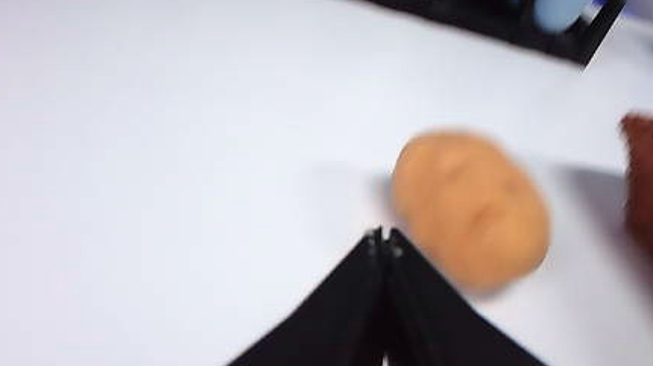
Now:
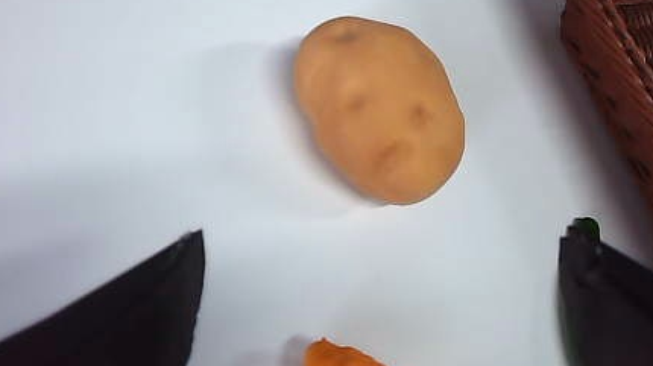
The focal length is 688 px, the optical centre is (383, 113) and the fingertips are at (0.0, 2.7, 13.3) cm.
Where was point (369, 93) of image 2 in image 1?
[467, 162]
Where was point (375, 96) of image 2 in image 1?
[473, 163]
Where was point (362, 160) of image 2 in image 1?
[458, 221]
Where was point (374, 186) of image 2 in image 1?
[468, 254]
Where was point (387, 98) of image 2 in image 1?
[483, 166]
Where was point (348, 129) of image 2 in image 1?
[447, 193]
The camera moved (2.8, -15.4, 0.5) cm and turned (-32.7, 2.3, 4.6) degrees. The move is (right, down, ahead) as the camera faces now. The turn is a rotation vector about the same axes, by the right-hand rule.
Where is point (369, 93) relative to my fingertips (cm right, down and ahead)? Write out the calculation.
Match in image 1: (467, 162)
Lens distortion: small
Without the rotation = (467, 162) rotated by (32.7, -2.3, -4.6) degrees = (435, -269)
Disparity in y = -269 - 93 = -362 px
Pixels from centre = -269 - 113 = -382 px
Depth = (focal length * move down - pixels from centre * move ahead) / disparity = (688 * (-15.4) - (-382) * 0.5) / (-362) = (-10595.2 - (-191)) / (-362) = -10404.2 / (-362) = 28.7 cm
Right of the camera = (x - centre x) * depth / focal length = (369 - 383) * 28.7 / 688 = -0.6 cm
Down from the camera = (y - centre y) * depth / focal length = (93 - 113) * 28.7 / 688 = -0.8 cm
From the fingertips = (right, down, depth) - fingertips = (-0.6, -0.8, 28.7) - (0.0, 2.7, 13.3) = (-0.6, -3.5, 15.4) cm
Between the fingers? no
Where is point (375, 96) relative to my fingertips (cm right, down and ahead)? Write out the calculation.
Match in image 1: (473, 163)
Lens distortion: small
Without the rotation = (473, 163) rotated by (32.7, -2.3, -4.6) degrees = (441, -268)
Disparity in y = -268 - 96 = -364 px
Pixels from centre = -268 - 113 = -381 px
Depth = (focal length * move down - pixels from centre * move ahead) / disparity = (688 * (-15.4) - (-381) * 0.5) / (-364) = (-10595.2 - (-190.5)) / (-364) = -10404.7 / (-364) = 28.6 cm
Right of the camera = (x - centre x) * depth / focal length = (375 - 383) * 28.6 / 688 = -0.3 cm
Down from the camera = (y - centre y) * depth / focal length = (96 - 113) * 28.6 / 688 = -0.7 cm
From the fingertips = (right, down, depth) - fingertips = (-0.3, -0.7, 28.6) - (0.0, 2.7, 13.3) = (-0.3, -3.4, 15.3) cm
Between the fingers? no
